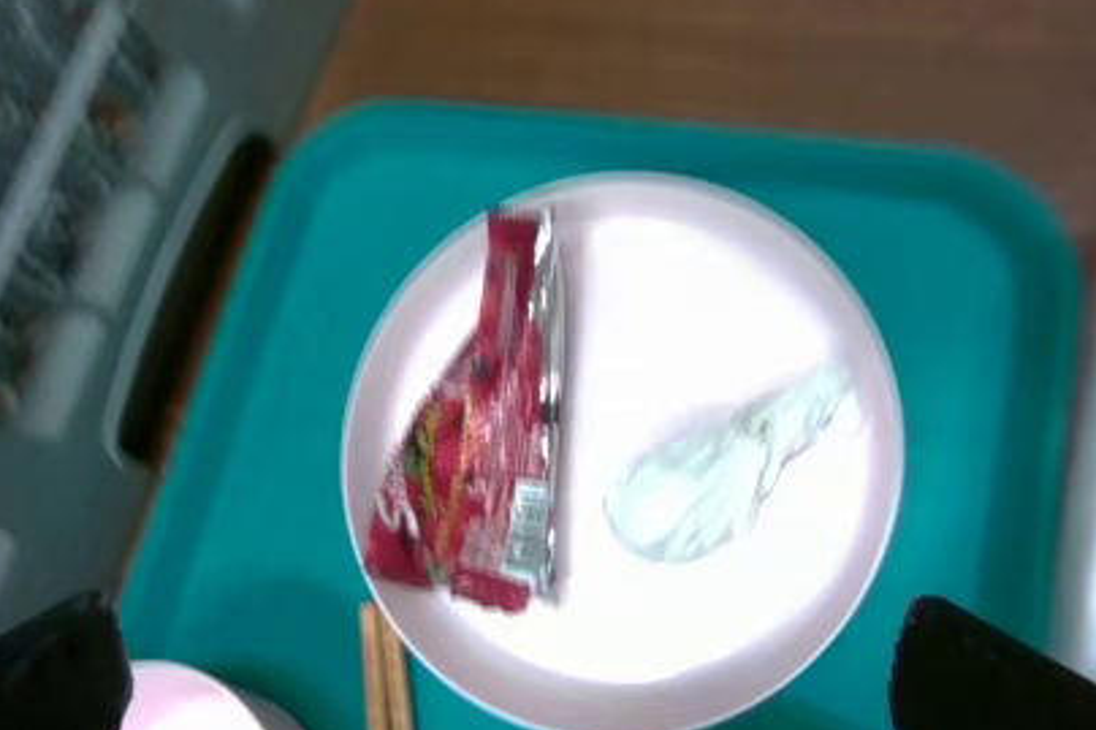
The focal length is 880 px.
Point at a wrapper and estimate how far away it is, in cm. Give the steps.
Position in the image: (462, 527)
Opposite edges: (454, 593), (523, 214)
Apparent span = √((523 - 454)² + (593 - 214)²) = 385 px
Actual span ≈ 13.2 cm
Distance from the camera = focal length × actual span / apparent span = 880 × 13.2 / 385 = 30.2 cm
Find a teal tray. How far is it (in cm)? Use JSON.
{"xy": [937, 232], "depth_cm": 29.9}
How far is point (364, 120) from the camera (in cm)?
38.5
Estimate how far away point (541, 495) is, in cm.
30.4
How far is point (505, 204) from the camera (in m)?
0.34
